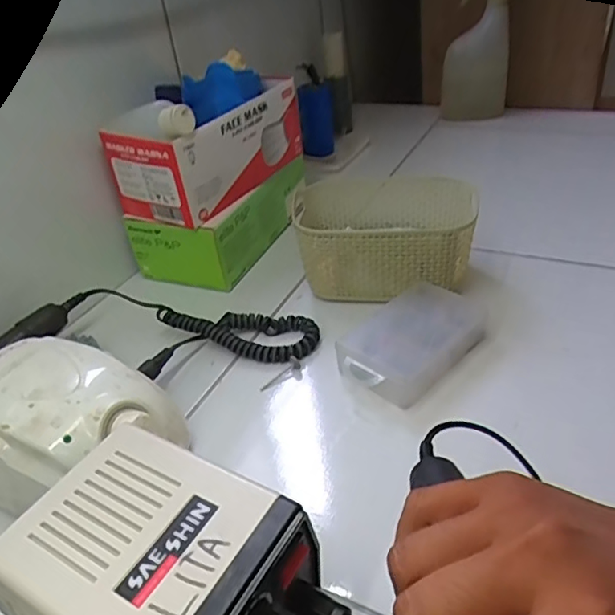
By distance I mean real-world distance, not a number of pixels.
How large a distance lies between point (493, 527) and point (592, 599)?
0.038m

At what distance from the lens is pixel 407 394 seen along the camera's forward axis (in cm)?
41.3

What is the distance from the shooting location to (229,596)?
227 millimetres

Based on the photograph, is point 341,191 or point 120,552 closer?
point 120,552

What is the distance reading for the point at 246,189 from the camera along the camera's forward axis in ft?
1.870

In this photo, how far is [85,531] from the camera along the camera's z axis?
26.1 cm

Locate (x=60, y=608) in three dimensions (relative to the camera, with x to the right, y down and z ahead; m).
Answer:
(-0.104, 0.127, 0.233)

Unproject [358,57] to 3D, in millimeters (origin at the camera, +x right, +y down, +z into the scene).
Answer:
(99, -484, 1065)

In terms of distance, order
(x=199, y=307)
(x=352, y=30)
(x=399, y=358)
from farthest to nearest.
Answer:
(x=352, y=30) → (x=199, y=307) → (x=399, y=358)

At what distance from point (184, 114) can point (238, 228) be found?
0.129 metres

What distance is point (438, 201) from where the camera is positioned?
564 millimetres

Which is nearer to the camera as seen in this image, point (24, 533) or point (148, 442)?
point (24, 533)

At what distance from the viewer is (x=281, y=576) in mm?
261

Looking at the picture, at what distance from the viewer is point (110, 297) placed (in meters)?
0.515

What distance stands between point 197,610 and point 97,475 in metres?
0.097

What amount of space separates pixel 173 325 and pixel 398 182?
270 mm

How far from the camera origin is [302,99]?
2.675 feet

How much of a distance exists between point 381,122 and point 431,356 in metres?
0.786

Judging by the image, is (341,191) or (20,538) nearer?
(20,538)

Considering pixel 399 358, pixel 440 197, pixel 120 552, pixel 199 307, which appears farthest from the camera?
pixel 199 307

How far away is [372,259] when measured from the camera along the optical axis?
0.494m

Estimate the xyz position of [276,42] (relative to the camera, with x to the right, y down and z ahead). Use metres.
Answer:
(-0.050, -0.431, 0.893)

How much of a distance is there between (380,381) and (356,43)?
0.821m
